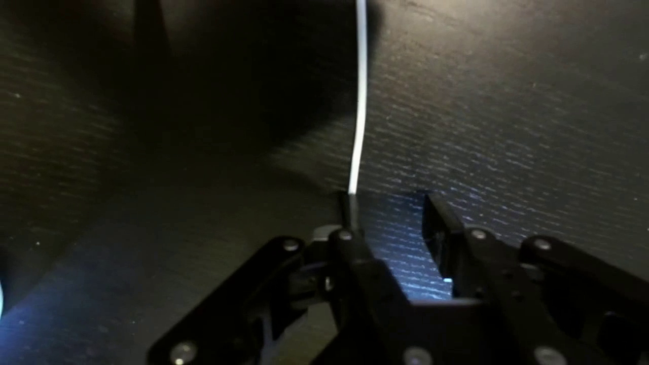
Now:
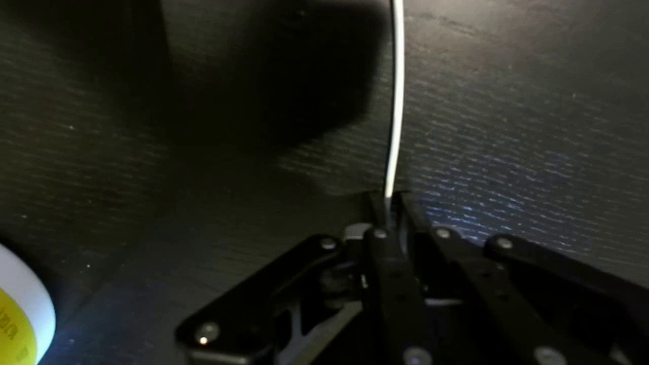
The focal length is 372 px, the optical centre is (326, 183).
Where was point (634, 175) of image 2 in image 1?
[594, 169]
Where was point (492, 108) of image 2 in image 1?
[453, 94]
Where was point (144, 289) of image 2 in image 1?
[98, 269]
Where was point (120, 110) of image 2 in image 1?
[70, 80]
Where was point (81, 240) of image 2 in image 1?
[30, 216]
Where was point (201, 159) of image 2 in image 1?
[155, 135]
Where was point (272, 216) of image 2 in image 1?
[230, 197]
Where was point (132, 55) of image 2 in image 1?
[81, 21]
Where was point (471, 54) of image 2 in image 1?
[432, 37]
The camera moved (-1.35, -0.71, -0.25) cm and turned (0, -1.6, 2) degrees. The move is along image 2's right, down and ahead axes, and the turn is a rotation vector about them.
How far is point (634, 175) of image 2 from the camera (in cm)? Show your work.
In image 1: (594, 169)
Lens distortion: small
Corrected for the turn = (594, 169) rotated by (0, 1.6, -2) degrees = (609, 159)
Parallax in x = 609 − 634 = -25 px
Pixels from centre = 609 − 326 = 283 px
Depth = (focal length × move right − pixels from centre × move ahead) ÷ parallax = (372 × (-1.35) − 283 × (-0.25)) ÷ (-25) = (-502.2 − (-70.75)) ÷ (-25) = -431.45 ÷ (-25) = 17.3 cm
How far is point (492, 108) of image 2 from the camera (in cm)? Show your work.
In image 1: (453, 94)
Lens distortion: small
Corrected for the turn = (453, 94) rotated by (0, 1.6, -2) degrees = (461, 89)
Parallax in x = 461 − 492 = -31 px
Pixels from centre = 461 − 326 = 135 px
Depth = (focal length × move right − pixels from centre × move ahead) ÷ parallax = (372 × (-1.35) − 135 × (-0.25)) ÷ (-31) = (-502.2 − (-33.75)) ÷ (-31) = -468.45 ÷ (-31) = 15.1 cm
